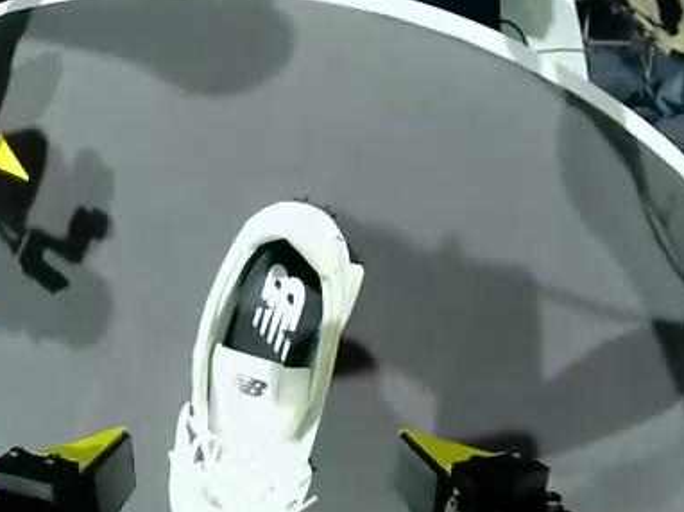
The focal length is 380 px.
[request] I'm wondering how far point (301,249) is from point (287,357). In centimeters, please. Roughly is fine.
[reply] It comes to 9 cm.
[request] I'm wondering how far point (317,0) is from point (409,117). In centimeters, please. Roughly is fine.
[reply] It comes to 17 cm.
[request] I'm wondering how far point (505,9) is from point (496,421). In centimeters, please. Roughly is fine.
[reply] It comes to 76 cm.
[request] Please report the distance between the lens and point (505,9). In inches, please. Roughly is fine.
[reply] The camera is 24 in from point (505,9).
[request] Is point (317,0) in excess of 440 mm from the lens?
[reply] No.
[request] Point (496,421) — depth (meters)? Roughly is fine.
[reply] Depth: 0.29 m.
